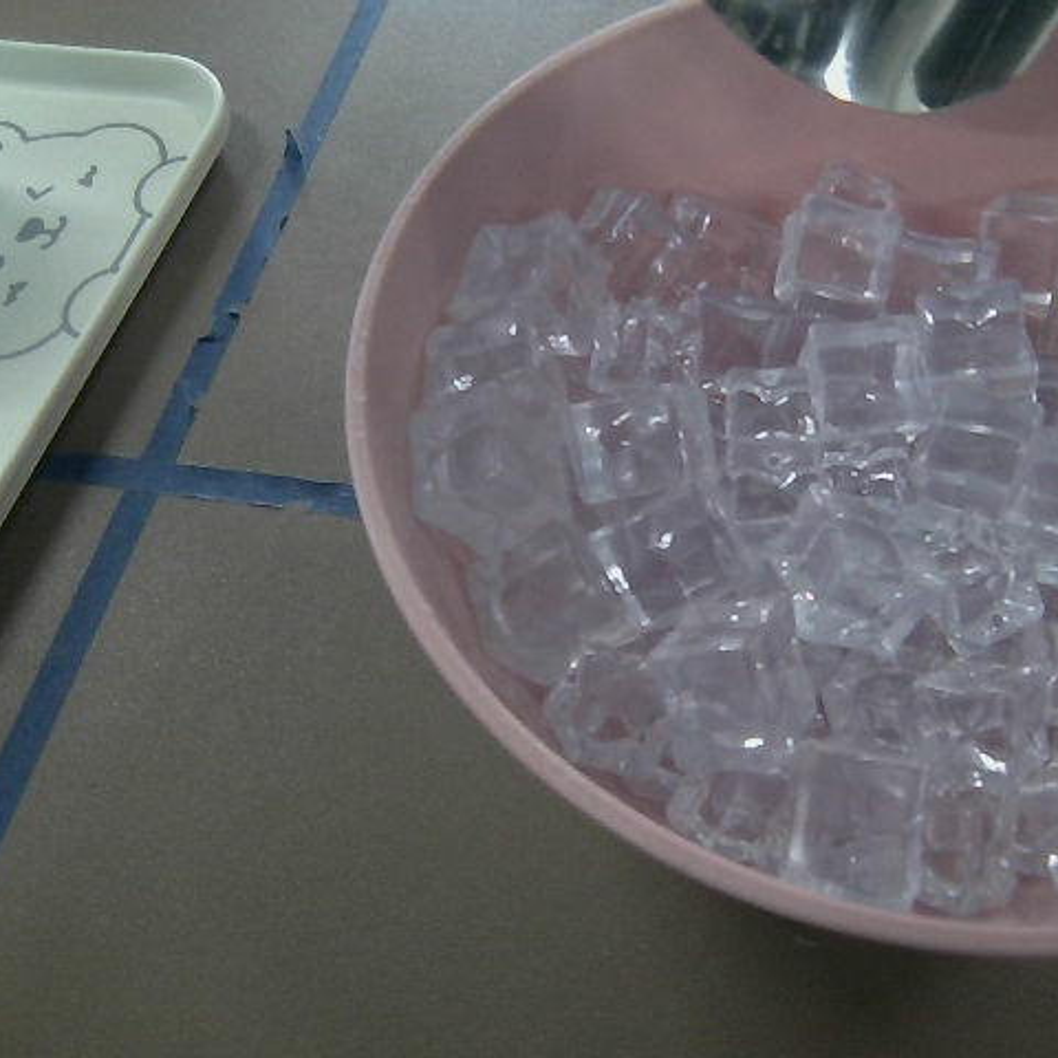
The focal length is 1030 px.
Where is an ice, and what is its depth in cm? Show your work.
Location: (856, 832)
Endpoints: (794, 818), (919, 829)
Size in the image = sqrt((919 - 794)^2 + (829 - 818)^2) = 125 px
Actual size ≈ 2.0 cm
Depth = focal length * actual size / size in the image = 1030 * 2.0 / 125 = 16.5 cm
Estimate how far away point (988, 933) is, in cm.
13.0
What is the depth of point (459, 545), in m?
0.18
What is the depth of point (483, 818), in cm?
23.2
